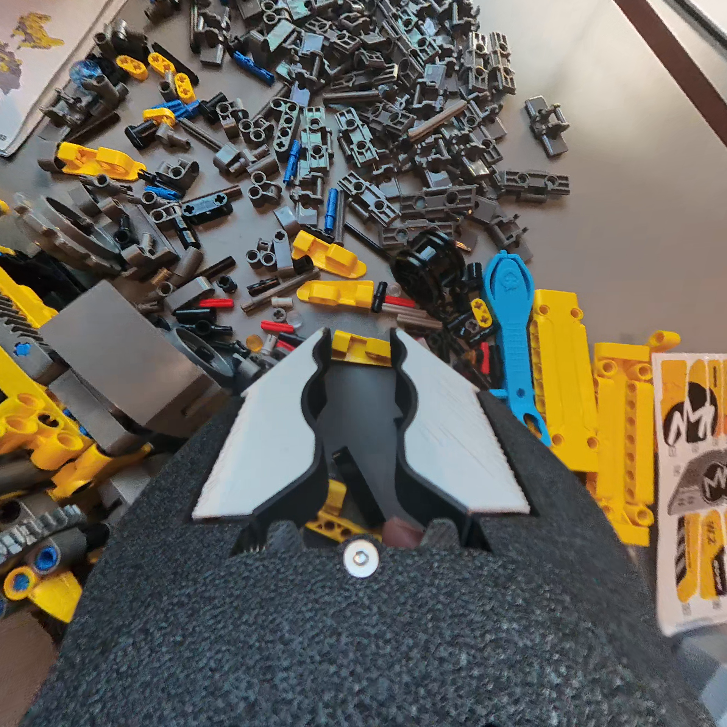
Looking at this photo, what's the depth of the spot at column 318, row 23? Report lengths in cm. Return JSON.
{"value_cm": 17.3}
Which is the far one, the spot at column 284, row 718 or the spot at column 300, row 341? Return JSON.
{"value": "spot at column 300, row 341"}
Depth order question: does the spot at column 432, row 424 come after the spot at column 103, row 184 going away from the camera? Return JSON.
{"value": false}
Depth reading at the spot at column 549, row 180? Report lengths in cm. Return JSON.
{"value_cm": 16.8}
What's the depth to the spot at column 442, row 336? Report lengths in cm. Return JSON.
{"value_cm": 15.5}
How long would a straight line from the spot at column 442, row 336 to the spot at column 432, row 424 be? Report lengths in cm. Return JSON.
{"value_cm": 8.0}
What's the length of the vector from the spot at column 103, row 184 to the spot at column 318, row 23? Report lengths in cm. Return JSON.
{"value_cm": 14.8}
